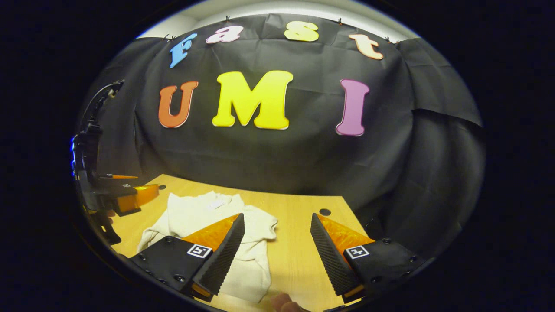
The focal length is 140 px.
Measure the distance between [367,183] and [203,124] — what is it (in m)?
0.954

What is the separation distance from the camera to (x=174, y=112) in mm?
586

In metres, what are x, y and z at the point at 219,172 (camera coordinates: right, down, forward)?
(-0.312, 0.079, 0.686)

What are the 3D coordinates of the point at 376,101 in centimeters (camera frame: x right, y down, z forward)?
(51.5, -34.6, 54.2)

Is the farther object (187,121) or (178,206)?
(187,121)

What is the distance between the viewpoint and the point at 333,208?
58.8 cm

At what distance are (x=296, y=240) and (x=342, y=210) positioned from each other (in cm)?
30.6

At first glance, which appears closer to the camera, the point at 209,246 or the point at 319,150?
the point at 209,246

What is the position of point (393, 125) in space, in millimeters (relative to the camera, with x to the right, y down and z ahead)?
(643, -217, 564)

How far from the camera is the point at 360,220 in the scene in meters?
0.737

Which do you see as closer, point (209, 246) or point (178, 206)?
point (209, 246)

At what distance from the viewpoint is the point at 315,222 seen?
13.2 centimetres

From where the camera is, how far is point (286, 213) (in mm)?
541

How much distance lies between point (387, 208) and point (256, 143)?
3.016ft

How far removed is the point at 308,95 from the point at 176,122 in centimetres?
71.5

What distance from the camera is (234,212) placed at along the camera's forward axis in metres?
0.501

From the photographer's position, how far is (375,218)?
2.342ft

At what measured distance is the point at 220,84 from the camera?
1.829 feet

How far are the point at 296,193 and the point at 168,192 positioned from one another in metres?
0.687

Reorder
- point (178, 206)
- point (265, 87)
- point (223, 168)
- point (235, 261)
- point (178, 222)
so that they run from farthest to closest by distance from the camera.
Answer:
point (223, 168)
point (265, 87)
point (178, 206)
point (178, 222)
point (235, 261)

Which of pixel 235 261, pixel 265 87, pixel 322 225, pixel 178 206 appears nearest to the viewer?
pixel 322 225

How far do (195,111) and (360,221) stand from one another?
1.241m

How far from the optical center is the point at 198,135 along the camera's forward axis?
24.71 inches
